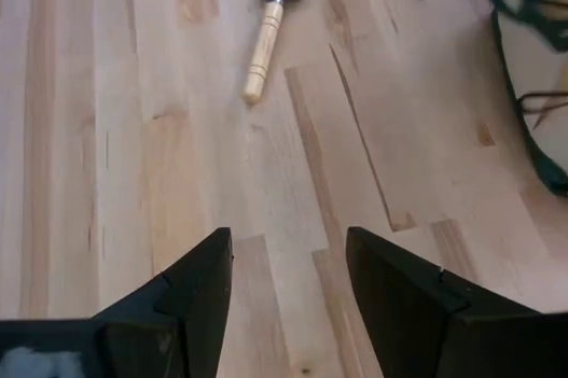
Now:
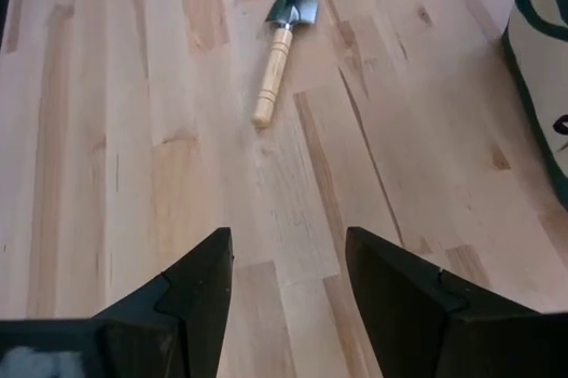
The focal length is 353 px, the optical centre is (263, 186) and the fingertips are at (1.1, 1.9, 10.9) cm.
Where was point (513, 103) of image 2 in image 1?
[499, 81]
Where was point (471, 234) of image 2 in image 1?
[455, 208]
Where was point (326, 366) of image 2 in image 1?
[314, 335]
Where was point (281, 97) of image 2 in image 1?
[271, 72]
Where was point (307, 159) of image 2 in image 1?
[297, 135]
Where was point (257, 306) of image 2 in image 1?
[247, 279]
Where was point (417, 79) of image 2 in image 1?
[407, 55]
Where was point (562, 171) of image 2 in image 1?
[539, 148]
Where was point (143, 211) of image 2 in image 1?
[135, 187]
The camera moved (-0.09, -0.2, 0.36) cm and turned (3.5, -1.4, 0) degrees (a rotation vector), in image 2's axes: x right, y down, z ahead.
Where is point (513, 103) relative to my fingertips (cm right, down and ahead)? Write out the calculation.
In image 1: (499, 81)
Lens distortion: small
With the camera's turn undone = (499, 81) rotated by (-3.5, 1.4, 0) degrees = (508, 103)
Parallax in x = 508 - 513 = -5 px, too small to triangulate
Depth by eye ~ 25.5 cm
Right of the camera ~ 18.4 cm
Down from the camera ~ -6.0 cm
Offset = (right, down, depth) - fingertips = (18.4, -6.0, 25.5) - (1.1, 1.9, 10.9) = (17.3, -7.9, 14.6) cm
Between the fingers? no
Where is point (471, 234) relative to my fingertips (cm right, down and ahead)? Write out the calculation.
In image 1: (455, 208)
Lens distortion: small
With the camera's turn undone = (455, 208) rotated by (-3.5, 1.4, 0) degrees = (467, 230)
Parallax in x = 467 - 471 = -4 px, too small to triangulate
Depth by eye ~ 22.8 cm
Right of the camera ~ 13.6 cm
Down from the camera ~ 3.2 cm
Offset = (right, down, depth) - fingertips = (13.6, 3.2, 22.8) - (1.1, 1.9, 10.9) = (12.5, 1.3, 11.9) cm
Between the fingers? no
